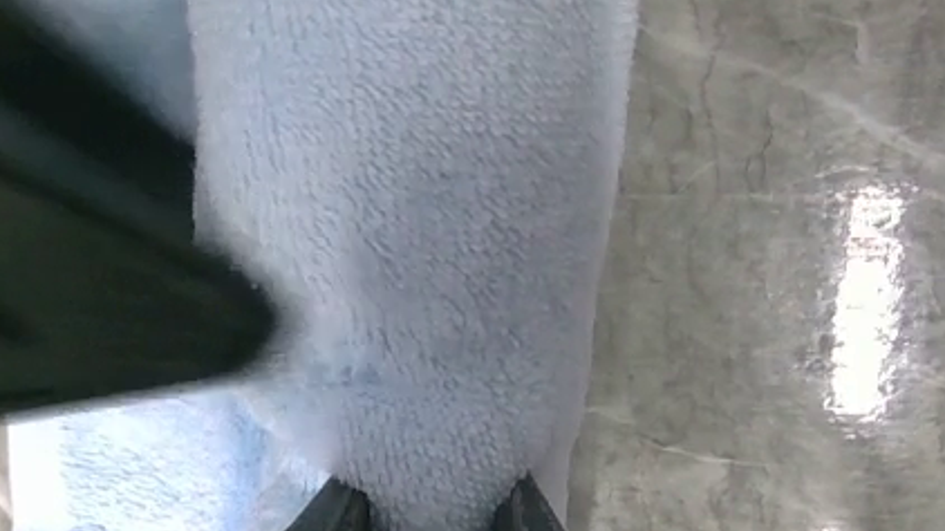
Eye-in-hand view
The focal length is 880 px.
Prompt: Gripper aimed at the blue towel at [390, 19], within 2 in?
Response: nope

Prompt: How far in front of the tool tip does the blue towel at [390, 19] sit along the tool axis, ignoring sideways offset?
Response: 33 mm

